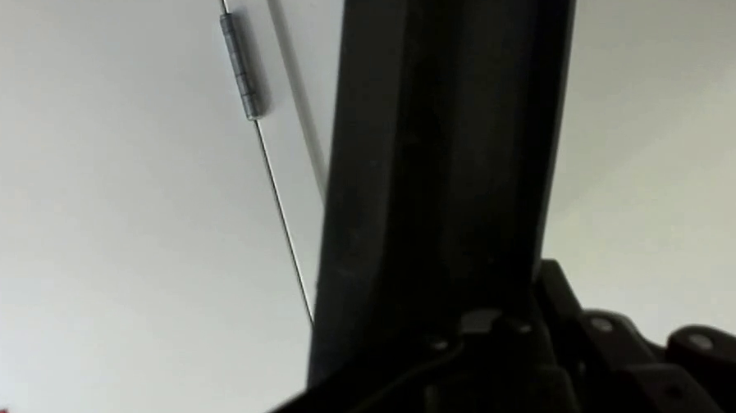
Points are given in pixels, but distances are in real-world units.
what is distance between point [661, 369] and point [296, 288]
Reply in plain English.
The actual distance between point [661, 369] and point [296, 288] is close to 62.1 cm.

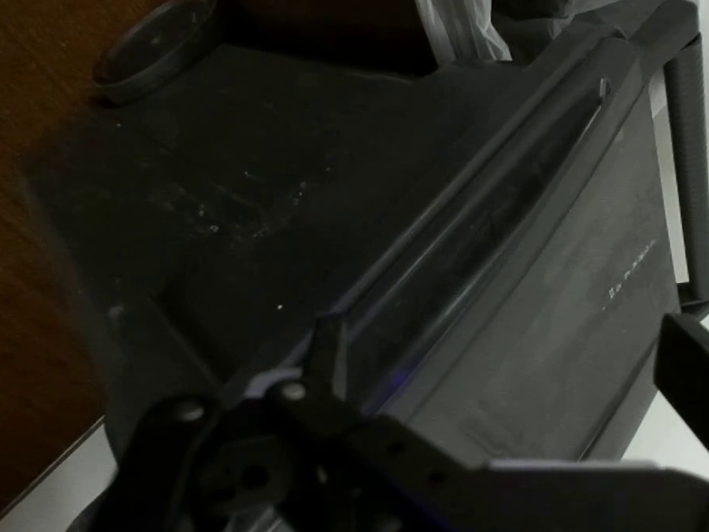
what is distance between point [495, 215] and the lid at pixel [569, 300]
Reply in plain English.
The actual distance between point [495, 215] and the lid at pixel [569, 300] is close to 13.6 cm.

